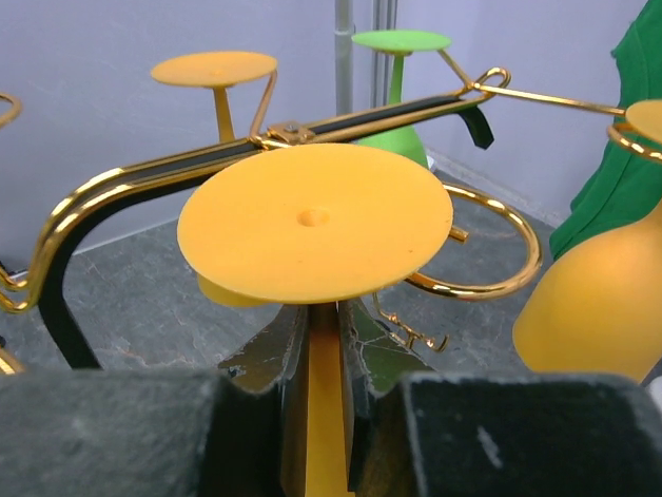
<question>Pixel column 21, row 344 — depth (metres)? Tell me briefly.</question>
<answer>From where the picture was taken, pixel column 21, row 344 is about 0.458 metres away.</answer>
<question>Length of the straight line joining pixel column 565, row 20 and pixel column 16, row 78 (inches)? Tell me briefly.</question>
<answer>Measured in 3D, the distance from pixel column 565, row 20 to pixel column 16, row 78 is 27.5 inches.</answer>
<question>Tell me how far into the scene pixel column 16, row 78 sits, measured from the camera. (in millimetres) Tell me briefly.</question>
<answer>Pixel column 16, row 78 appears at a camera distance of 522 millimetres.</answer>
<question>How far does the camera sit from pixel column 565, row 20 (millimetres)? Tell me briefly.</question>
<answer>In camera coordinates, pixel column 565, row 20 has a depth of 507 millimetres.</answer>
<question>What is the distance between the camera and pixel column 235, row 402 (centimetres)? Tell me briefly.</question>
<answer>In this image, the depth of pixel column 235, row 402 is roughly 4.2 centimetres.</answer>
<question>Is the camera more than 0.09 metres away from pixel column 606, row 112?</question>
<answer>yes</answer>
